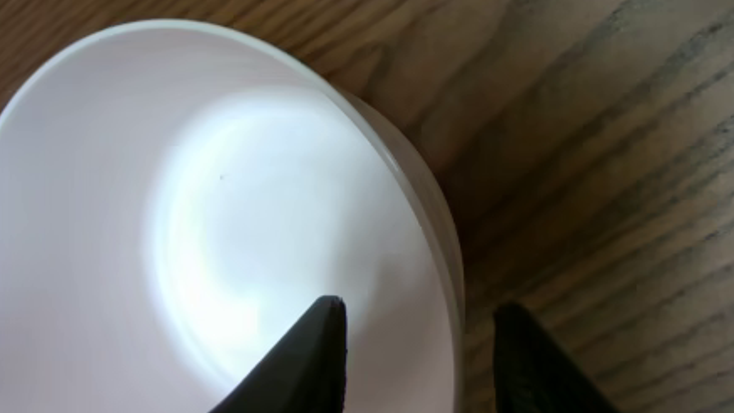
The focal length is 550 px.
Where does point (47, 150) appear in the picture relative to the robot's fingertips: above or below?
above
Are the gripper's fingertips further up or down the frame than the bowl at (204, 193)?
down
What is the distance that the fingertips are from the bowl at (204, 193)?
0.081 m
